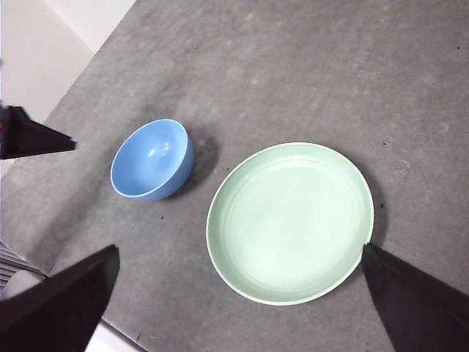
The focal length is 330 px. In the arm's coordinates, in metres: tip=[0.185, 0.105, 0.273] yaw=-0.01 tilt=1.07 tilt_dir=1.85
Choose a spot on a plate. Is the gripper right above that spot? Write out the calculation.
Plate: pixel (290, 216)
Going straight down, the gripper lands: below the picture
Gap right in the picture ≈ -0.051 m
Gap up in the picture ≈ 0.145 m
Picture right, in the arm's axes = (cos(yaw), sin(yaw)) = (cos(-0.01), sin(-0.01)) = (1.000, -0.010)
Picture up, in the arm's axes = (-sin(yaw), cos(yaw)) = (0.010, 1.000)
Move = gap right · picture right + gap up · picture up = -0.051 · (1.000, -0.010) + 0.145 · (0.010, 1.000) = (-0.050, 0.146) m
Goal = tip + move = (0.185, 0.105) + (-0.050, 0.146) = (0.135, 0.251) m
Length of the move = √((-0.050)² + 0.146²) = 0.154 m
Lined up (within 0.02 m)? 0.154 ≥ 0.02, so no
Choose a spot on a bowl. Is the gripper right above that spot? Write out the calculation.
Bowl: pixel (154, 161)
Going straight down, the gripper lands: below the picture
Gap right in the picture ≈ -0.265 m
Gap up in the picture ≈ 0.283 m
Picture right, in the arm's axes = (cos(yaw), sin(yaw)) = (cos(-0.01), sin(-0.01)) = (1.000, -0.010)
Picture up, in the arm's axes = (-sin(yaw), cos(yaw)) = (0.010, 1.000)
Move = gap right · picture right + gap up · picture up = -0.265 · (1.000, -0.010) + 0.283 · (0.010, 1.000) = (-0.262, 0.286) m
Goal = tip + move = (0.185, 0.105) + (-0.262, 0.286) = (-0.077, 0.391) m
Length of the move = √((-0.262)² + 0.286²) = 0.388 m
Lined up (within 0.02 m)? 0.388 ≥ 0.02, so no
